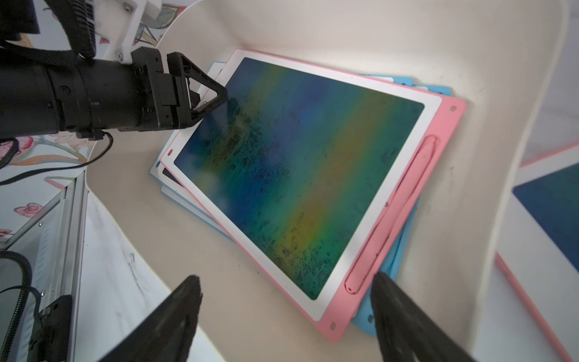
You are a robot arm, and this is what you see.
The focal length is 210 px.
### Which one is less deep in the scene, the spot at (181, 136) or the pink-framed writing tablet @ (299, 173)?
the pink-framed writing tablet @ (299, 173)

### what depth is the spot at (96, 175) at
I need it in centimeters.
24.1 centimeters

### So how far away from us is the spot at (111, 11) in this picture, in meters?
0.169 meters

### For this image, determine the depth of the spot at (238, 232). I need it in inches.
7.6 inches

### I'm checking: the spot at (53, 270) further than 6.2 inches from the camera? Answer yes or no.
yes

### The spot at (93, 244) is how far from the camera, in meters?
0.320 meters

